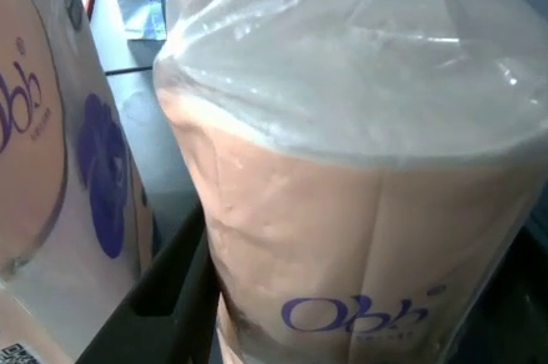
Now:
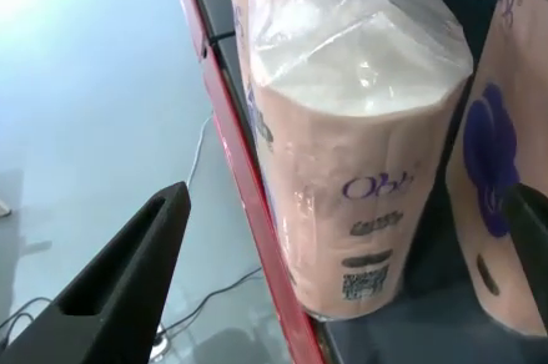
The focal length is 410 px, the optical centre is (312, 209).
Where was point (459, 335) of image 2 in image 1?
out of view
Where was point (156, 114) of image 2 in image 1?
hidden
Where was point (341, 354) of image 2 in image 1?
out of view
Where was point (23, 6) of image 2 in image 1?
hidden
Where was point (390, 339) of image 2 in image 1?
out of view
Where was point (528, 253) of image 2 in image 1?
on the gripper
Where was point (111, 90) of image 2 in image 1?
hidden
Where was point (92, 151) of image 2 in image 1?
hidden
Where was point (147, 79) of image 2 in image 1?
hidden
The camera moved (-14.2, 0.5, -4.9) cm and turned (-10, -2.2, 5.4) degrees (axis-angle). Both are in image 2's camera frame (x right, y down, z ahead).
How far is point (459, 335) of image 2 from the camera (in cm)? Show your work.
Same point in image 1: out of view, so can't triangulate
Estimated depth ≈ 26.5 cm
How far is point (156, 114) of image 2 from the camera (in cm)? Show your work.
Same point in image 1: hidden, so can't triangulate
Estimated depth ≈ 163.4 cm
